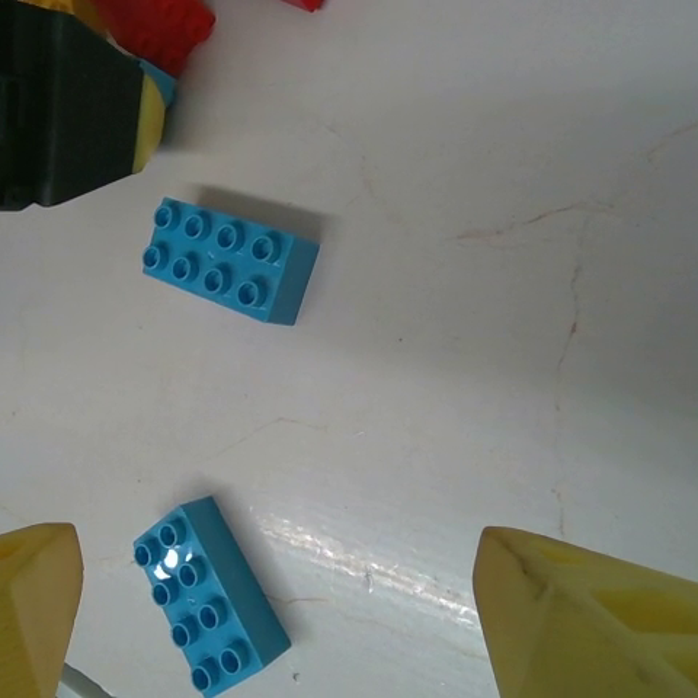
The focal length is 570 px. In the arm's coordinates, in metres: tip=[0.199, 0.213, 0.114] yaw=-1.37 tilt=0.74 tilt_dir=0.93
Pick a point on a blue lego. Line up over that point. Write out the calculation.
Blue lego: at (226, 628)
Going straight down, the gripper lands at: (446, 472)
Gap right in the image ≈ -0.074 m
Gap up in the image ≈ -0.059 m
Image right, in the arm's axes = (cos(yaw), sin(yaw)) = (cos(-1.37), sin(-1.37)) = (0.199, -0.980)
Image up, in the arm's axes = (-sin(yaw), cos(yaw)) = (0.980, 0.199)
Move = gap right * image right + gap up * image up = -0.074 * (0.199, -0.980) + (-0.059) * (0.980, 0.199) = (-0.073, 0.061) m
Goal = tip + move = (0.199, 0.213) + (-0.073, 0.061) = (0.126, 0.274) m
Length of the move = sqrt((-0.073)^2 + 0.061^2) = 0.095 m
Lined up before moving (within 0.02 m)? 0.095 >= 0.02, so no
